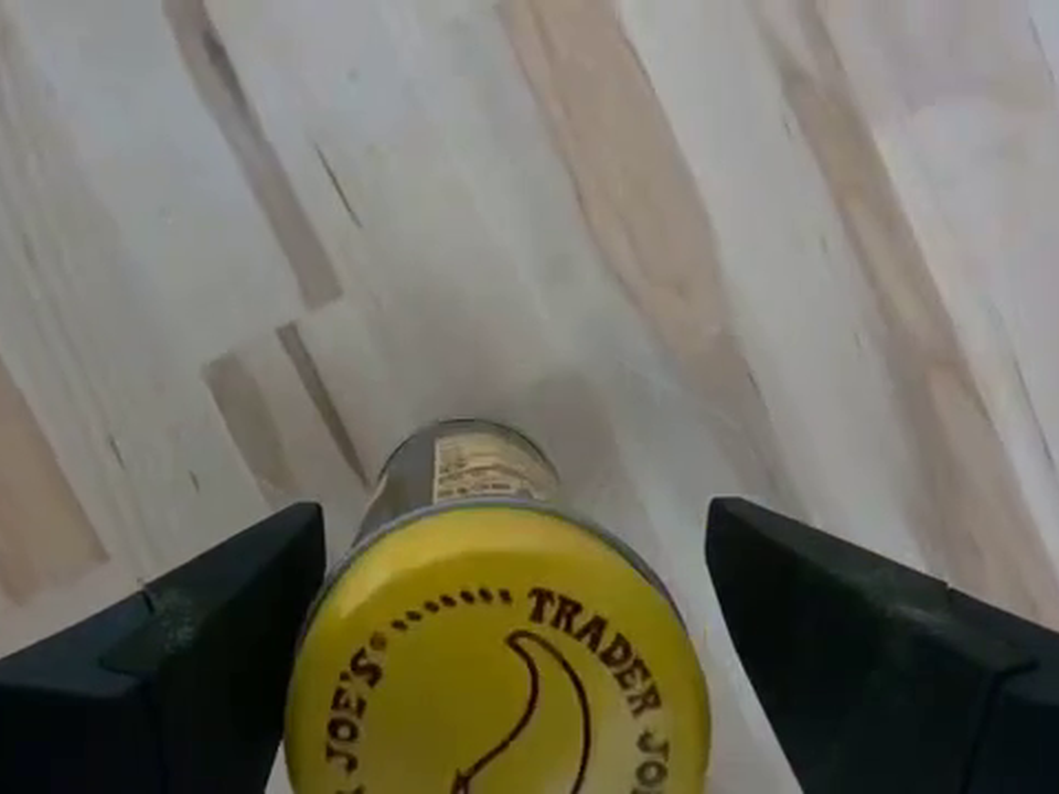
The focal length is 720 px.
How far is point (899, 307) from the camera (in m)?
0.179
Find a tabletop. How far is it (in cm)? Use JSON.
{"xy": [793, 265], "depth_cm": 17.8}
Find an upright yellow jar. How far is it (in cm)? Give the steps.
Location: (495, 664)
Edges: (312, 606), (674, 606)
Apparent size = 674 - 312 = 362 px
Real size ≈ 4.0 cm
Distance from the camera = focal length · real size / apparent size = 720 · 4.0 / 362 = 8.0 cm
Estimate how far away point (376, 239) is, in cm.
17.7
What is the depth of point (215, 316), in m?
0.179
